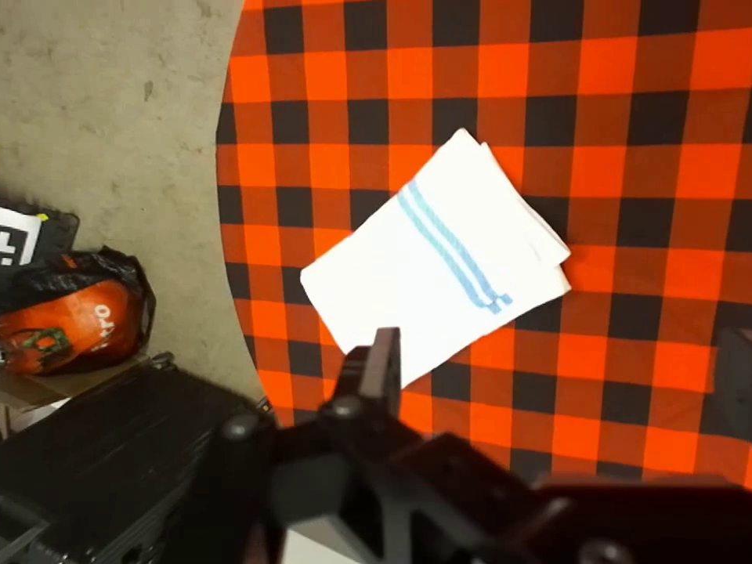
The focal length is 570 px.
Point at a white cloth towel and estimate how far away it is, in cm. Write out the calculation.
Location: (445, 267)
Edge pixels: (382, 207), (483, 334)
Apparent size = sqrt((483 - 382)**2 + (334 - 207)**2) = 162 px
Physical size ~ 15.0 cm
Depth = focal length * physical size / apparent size = 570 * 15.0 / 162 = 52.8 cm
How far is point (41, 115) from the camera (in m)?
1.554
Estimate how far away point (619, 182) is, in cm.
46.0
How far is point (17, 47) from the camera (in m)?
1.506
